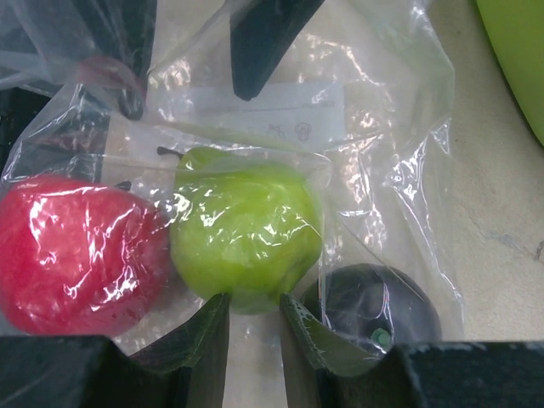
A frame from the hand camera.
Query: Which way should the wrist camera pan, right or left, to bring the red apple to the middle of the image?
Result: Left
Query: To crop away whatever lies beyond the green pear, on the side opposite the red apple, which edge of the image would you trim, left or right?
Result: Right
